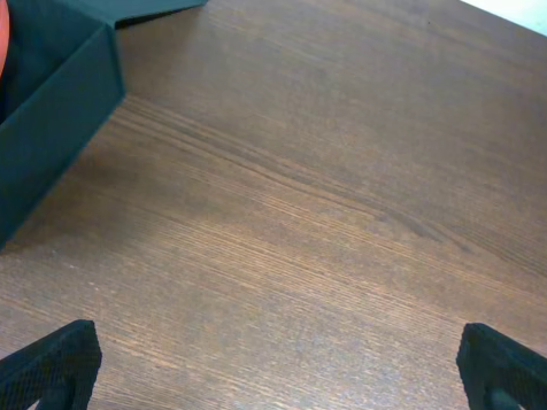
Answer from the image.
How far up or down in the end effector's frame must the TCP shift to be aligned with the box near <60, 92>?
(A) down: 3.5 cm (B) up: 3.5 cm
(B) up: 3.5 cm
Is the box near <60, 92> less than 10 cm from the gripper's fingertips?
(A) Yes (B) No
(B) No
